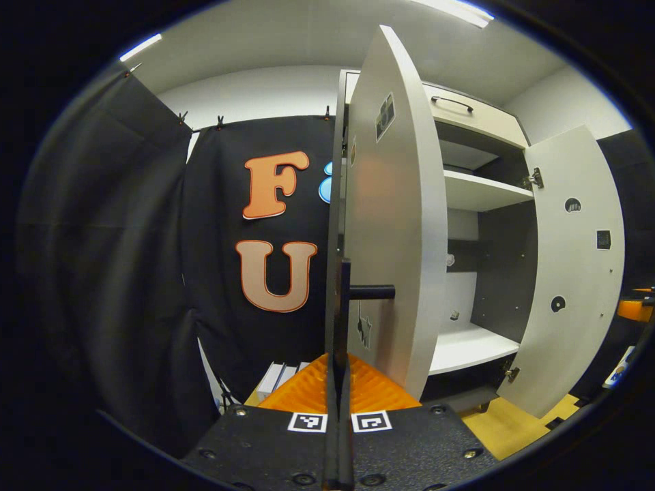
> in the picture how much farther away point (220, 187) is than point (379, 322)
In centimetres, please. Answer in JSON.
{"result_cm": 65.2}
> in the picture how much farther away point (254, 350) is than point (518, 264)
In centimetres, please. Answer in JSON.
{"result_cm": 39.9}
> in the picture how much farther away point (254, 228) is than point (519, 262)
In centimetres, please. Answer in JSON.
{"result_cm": 39.9}
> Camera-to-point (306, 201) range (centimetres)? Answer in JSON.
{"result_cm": 79.4}
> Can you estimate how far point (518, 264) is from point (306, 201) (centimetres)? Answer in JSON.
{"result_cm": 73.0}
